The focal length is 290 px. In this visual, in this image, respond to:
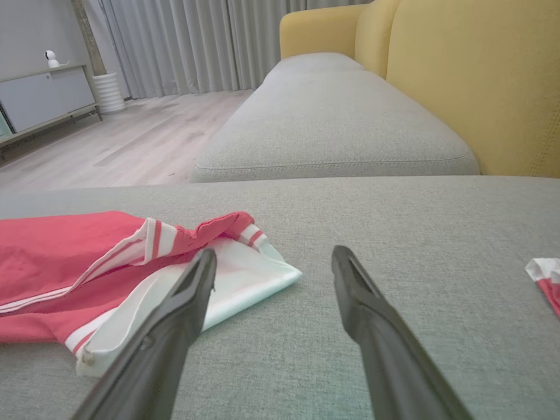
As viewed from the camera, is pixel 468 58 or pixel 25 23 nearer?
pixel 468 58

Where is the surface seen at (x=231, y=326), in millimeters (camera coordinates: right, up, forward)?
(-30, -73, 174)

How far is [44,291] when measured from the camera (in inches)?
7.39

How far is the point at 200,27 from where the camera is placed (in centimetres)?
322.7

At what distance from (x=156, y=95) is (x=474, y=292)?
407.5cm

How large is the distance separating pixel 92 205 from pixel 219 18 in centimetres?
351.4

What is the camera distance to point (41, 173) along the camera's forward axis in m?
1.634

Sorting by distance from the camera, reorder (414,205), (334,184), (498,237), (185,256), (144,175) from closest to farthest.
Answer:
(185,256) < (498,237) < (414,205) < (334,184) < (144,175)

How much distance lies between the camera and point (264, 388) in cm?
14.1

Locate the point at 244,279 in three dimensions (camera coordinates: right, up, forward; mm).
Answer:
(-25, -48, 196)

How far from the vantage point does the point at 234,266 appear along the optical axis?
20.4cm

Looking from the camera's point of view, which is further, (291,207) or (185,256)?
(291,207)

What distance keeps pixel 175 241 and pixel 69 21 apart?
3648 millimetres

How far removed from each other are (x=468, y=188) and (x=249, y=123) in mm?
502

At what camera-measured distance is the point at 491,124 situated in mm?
530

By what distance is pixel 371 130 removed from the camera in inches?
22.67

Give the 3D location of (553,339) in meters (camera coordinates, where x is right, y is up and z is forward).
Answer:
(0.154, -0.073, 0.155)

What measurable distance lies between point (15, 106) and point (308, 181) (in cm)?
249.3

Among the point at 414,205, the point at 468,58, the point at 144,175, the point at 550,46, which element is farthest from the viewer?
the point at 144,175

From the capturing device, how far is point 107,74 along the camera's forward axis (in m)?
2.870

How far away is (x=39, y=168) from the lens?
1.714 m

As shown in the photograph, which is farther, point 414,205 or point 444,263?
point 414,205

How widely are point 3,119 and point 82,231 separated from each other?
7.810 ft
